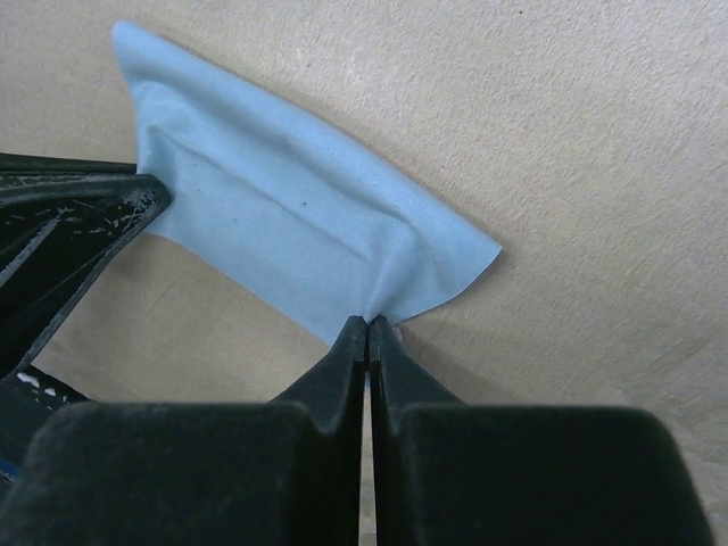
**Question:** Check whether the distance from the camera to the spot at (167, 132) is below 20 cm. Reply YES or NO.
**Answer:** YES.

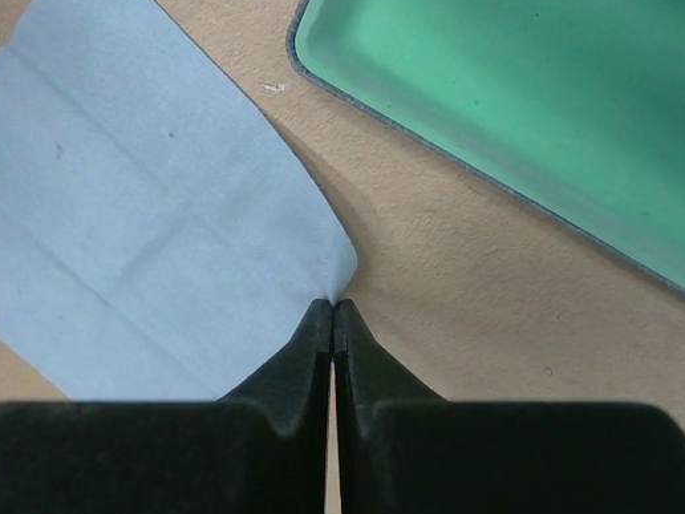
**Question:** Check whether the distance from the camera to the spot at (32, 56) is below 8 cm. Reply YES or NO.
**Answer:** NO.

